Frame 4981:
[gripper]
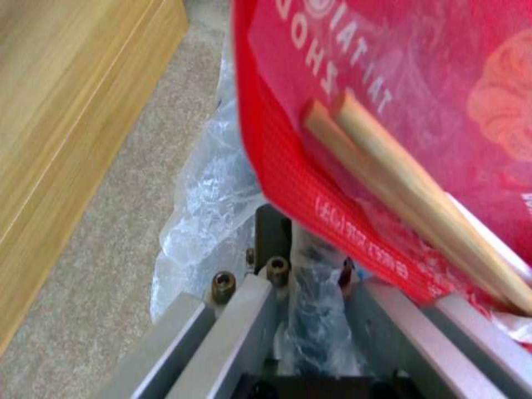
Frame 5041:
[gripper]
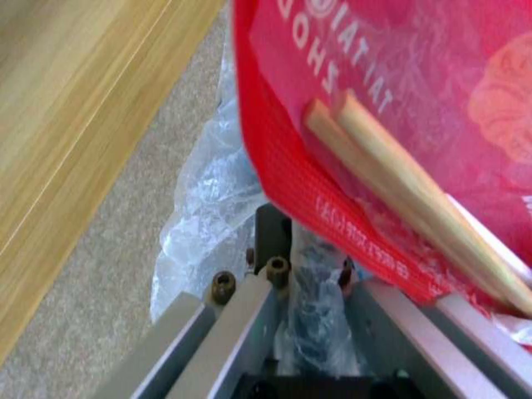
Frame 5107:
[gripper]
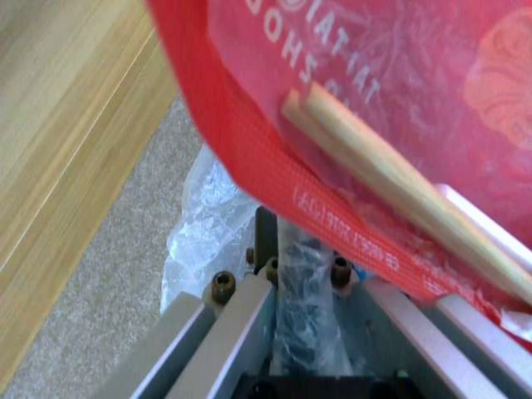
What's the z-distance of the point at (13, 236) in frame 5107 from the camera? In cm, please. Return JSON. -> {"answer_cm": 29}
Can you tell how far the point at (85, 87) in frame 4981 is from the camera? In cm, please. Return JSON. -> {"answer_cm": 39}
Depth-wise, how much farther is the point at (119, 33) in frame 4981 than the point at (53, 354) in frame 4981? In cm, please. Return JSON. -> {"answer_cm": 6}
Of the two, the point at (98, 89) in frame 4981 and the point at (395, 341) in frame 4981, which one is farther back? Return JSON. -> {"answer": "point at (98, 89) in frame 4981"}
